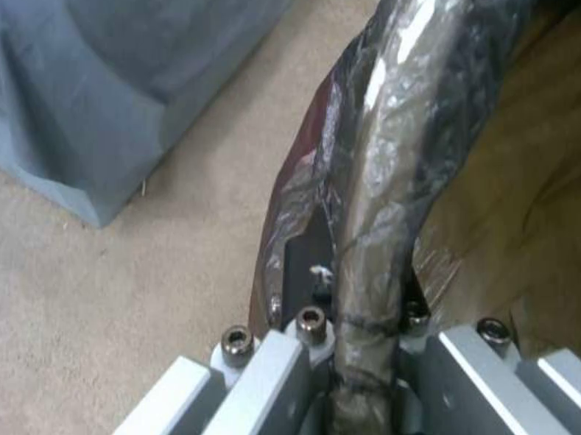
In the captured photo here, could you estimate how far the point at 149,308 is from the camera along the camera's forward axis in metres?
0.479

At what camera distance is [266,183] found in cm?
60.1

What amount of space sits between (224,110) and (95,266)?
1.019ft

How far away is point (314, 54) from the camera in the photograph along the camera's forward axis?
79.1 cm

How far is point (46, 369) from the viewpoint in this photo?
42.9cm

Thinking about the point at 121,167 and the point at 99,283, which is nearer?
the point at 121,167

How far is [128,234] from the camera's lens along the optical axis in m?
0.536

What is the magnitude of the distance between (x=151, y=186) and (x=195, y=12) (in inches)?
8.47

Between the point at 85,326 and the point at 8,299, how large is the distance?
0.113 m

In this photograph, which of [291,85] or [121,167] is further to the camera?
[291,85]

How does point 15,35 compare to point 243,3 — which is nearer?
point 15,35

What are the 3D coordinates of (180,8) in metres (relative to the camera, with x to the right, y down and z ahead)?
(-0.140, -0.199, 0.469)

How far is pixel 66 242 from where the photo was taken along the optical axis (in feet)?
1.718

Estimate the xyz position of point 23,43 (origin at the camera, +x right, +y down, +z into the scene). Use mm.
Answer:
(-244, -120, 336)

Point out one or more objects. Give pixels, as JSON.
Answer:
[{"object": "bag film", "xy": [387, 135]}]

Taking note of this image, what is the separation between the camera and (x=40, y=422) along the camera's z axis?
39.8 centimetres

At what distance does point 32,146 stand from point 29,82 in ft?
0.154

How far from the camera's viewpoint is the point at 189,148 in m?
0.634
